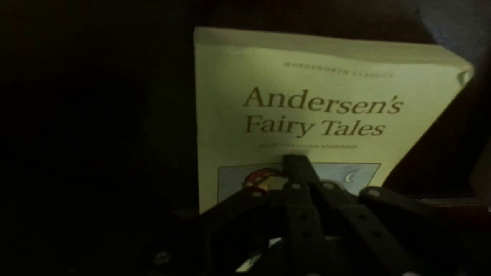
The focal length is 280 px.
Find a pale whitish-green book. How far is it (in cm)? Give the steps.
Pixel: (336, 100)
Endpoints: (197, 119), (441, 112)
Apparent span = √((441 − 197)² + (119 − 112)²) = 244 px
Actual span ≈ 12.6 cm
Depth = focal length × actual span / apparent span = 280 × 12.6 / 244 = 14.5 cm
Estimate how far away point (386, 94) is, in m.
0.136
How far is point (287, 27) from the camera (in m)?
0.130
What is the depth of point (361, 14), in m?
0.128
